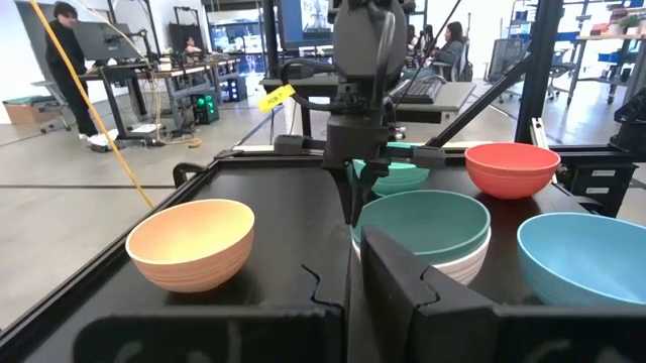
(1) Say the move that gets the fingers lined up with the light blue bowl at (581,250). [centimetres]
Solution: Right 28.8 centimeters, down 14.6 centimeters
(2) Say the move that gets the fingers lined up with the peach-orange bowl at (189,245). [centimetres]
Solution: Left 20.2 centimeters, down 18.0 centimeters
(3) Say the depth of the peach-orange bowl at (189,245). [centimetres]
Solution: ~45.5 centimeters
